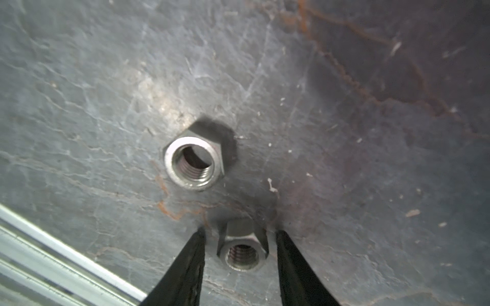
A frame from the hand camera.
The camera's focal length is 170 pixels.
Not the length, the width: how wide is the silver nut at (235, 241) (mm)? Leave out the unit.
25
How much distance separates the camera from the silver nut at (235, 241) (mm)? Leave out the unit.
83
